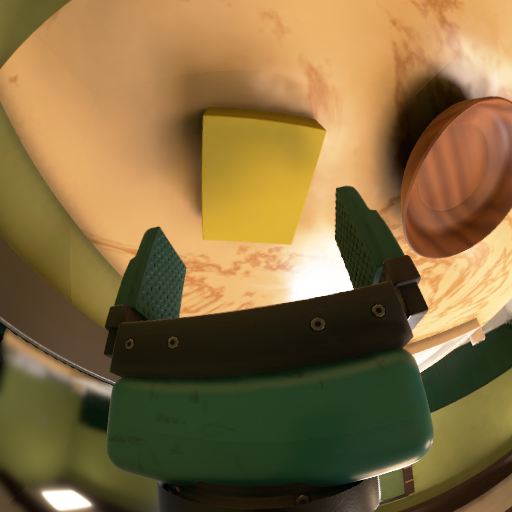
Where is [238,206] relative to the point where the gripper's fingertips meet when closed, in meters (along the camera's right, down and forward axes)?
(-0.011, -0.024, 0.049)

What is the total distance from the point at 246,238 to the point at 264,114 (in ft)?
0.341

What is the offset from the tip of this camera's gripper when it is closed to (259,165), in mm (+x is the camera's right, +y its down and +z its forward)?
(5, -48, 24)

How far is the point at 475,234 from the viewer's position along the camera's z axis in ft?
0.664

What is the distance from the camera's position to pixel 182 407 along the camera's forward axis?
52mm

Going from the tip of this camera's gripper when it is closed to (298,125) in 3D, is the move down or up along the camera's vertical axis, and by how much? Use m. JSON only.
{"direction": "up", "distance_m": 0.069}

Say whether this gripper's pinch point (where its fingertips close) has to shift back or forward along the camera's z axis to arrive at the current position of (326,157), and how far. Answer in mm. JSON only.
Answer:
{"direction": "forward", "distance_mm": 48}

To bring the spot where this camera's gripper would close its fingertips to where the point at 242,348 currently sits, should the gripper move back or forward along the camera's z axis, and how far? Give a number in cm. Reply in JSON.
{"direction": "back", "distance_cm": 6.9}

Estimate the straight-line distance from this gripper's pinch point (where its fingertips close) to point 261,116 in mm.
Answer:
77

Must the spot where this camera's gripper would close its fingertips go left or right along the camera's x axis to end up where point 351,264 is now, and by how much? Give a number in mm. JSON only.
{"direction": "right", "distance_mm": 50}

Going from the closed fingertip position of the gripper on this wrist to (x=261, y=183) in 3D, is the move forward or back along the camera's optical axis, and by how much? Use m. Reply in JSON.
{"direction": "forward", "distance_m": 0.035}

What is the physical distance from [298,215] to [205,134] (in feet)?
0.317

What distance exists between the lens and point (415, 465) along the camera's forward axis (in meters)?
1.670

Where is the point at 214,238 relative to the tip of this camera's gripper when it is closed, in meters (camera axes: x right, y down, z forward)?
(-0.033, -0.002, 0.072)

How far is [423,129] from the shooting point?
0.153 metres

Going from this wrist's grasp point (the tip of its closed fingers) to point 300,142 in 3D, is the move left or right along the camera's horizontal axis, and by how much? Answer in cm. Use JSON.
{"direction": "right", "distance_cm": 3.2}

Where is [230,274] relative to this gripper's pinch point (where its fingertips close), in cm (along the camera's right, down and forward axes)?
(-2.8, 3.6, 15.6)

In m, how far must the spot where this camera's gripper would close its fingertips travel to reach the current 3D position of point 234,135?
0.064

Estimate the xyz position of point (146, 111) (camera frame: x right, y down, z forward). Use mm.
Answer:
(-81, -107, 140)

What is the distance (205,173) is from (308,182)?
0.245ft
